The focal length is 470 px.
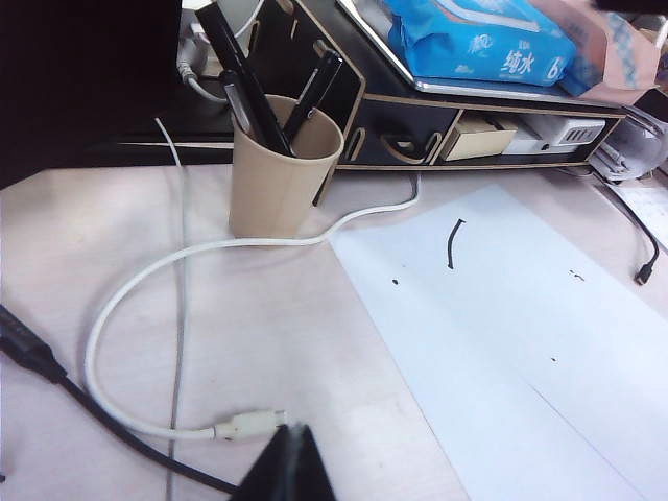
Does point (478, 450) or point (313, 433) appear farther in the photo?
point (478, 450)

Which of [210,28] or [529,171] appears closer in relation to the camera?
[210,28]

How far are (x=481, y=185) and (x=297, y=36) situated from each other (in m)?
0.260

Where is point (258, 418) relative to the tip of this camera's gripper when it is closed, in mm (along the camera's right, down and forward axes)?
(-37, 53, 164)

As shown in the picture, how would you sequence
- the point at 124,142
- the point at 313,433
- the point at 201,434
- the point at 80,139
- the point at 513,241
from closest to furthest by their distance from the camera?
the point at 201,434 → the point at 313,433 → the point at 80,139 → the point at 124,142 → the point at 513,241

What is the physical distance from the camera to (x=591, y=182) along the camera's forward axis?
0.635 m

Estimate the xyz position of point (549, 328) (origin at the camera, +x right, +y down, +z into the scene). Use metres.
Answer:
(0.175, 0.065, 0.403)

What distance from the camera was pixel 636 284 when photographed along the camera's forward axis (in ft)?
1.627

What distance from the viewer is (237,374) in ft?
0.926

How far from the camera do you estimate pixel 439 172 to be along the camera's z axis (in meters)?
0.524

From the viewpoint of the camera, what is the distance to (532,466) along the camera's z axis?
0.305m

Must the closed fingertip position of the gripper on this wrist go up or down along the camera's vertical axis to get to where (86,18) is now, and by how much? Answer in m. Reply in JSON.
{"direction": "up", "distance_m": 0.159}

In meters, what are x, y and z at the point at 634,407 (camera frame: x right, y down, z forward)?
(0.227, 0.121, 0.370)

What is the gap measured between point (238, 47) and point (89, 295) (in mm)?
177

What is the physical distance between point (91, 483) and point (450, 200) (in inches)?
15.31

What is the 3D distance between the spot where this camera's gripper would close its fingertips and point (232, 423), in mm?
175

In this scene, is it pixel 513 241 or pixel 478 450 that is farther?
pixel 513 241

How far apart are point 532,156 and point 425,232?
0.608 ft

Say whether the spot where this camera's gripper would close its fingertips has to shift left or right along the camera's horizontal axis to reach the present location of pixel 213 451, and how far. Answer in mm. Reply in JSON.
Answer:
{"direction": "left", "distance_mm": 58}

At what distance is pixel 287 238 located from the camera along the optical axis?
1.161 feet

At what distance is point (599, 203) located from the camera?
1.968 ft

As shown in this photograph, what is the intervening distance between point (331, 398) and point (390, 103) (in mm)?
219

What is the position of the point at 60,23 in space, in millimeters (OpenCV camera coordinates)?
(-140, -113, 234)

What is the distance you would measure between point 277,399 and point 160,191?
189mm

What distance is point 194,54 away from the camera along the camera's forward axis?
1.517 feet

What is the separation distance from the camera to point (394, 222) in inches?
17.09

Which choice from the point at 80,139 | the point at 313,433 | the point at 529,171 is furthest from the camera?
the point at 529,171
